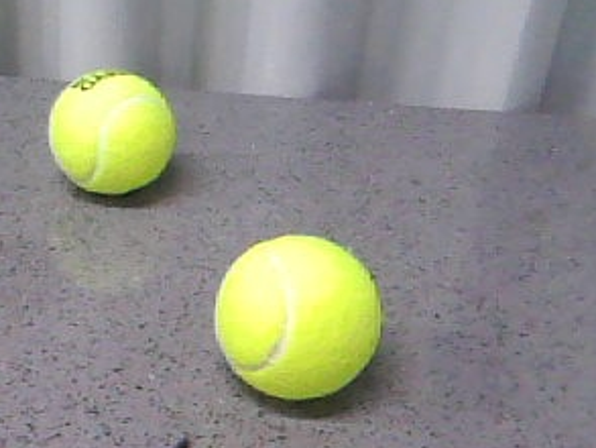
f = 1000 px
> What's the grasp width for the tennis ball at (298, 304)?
Around 6.5 cm.
